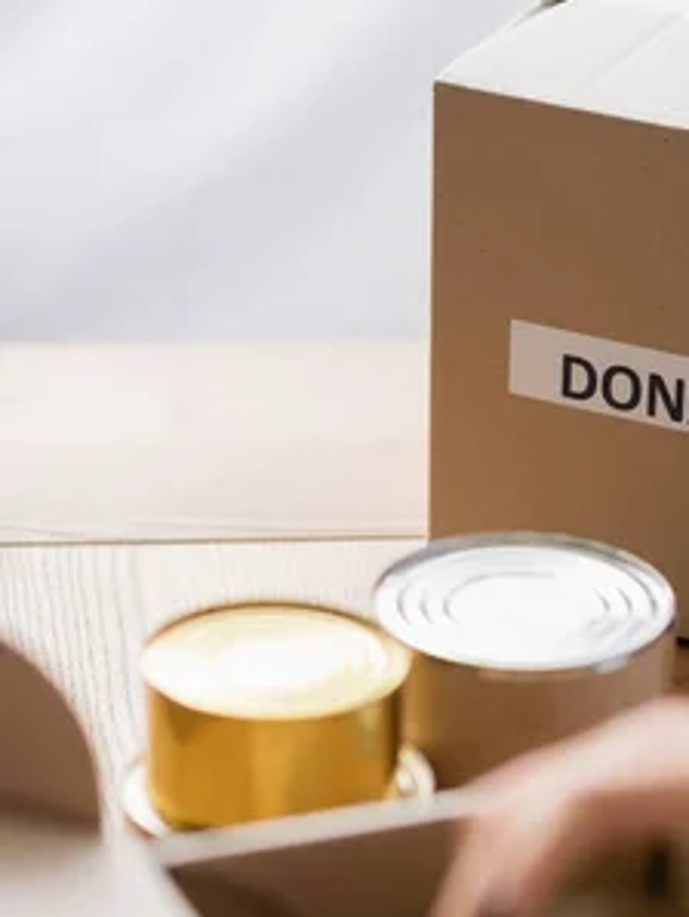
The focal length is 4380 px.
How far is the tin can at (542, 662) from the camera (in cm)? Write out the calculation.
Endpoints: (371, 612), (676, 612)
Actual span ≈ 10.2 cm
Apparent span = 676 - 371 = 305 px
Depth = focal length · actual span / apparent span = 4380 · 10.2 / 305 = 146.5 cm
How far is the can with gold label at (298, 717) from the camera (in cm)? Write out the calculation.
Endpoints: (129, 776), (432, 776)
Actual span ≈ 9.7 cm
Apparent span = 432 - 129 = 303 px
Depth = focal length · actual span / apparent span = 4380 · 9.7 / 303 = 140.2 cm
